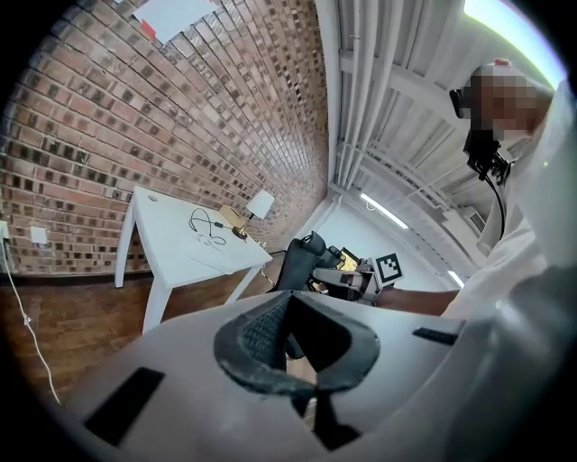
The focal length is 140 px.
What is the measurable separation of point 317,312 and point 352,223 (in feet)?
13.893

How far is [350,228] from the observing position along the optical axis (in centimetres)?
387.3

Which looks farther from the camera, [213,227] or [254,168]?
[254,168]

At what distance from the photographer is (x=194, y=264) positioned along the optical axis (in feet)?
1.381

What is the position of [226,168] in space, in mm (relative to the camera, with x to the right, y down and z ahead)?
(-450, -422, 892)

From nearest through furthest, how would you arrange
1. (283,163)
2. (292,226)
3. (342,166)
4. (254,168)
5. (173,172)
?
(173,172), (254,168), (283,163), (342,166), (292,226)

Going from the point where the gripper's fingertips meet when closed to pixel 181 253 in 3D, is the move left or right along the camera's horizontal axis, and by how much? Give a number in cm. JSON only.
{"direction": "left", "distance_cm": 39.9}

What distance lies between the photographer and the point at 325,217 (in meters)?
3.961

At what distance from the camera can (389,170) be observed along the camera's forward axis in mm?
1804

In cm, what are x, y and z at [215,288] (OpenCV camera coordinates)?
(-79.8, 67.9, 130.9)

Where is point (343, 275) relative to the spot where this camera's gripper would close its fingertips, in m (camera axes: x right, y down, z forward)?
(0.107, 0.049, 0.152)

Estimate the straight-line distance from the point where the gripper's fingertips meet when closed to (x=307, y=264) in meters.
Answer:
1.140

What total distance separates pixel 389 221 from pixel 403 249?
1240 mm

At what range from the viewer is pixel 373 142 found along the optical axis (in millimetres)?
1802

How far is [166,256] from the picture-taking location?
1.142 ft

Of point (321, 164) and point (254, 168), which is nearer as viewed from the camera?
point (254, 168)

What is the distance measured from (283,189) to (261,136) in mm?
875

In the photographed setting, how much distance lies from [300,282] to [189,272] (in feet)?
3.297

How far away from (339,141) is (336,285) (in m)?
2.742

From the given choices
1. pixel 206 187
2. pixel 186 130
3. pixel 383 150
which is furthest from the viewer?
pixel 383 150

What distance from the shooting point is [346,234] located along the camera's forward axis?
3.886m

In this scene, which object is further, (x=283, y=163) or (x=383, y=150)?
(x=383, y=150)

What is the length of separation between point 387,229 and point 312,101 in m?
3.430

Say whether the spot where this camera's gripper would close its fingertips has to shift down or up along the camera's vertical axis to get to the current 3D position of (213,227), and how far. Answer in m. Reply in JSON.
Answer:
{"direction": "up", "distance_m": 0.045}

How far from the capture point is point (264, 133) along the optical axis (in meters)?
0.941

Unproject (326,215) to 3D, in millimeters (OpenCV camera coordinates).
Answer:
(1130, -335, 3953)

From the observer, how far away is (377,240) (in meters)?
3.666
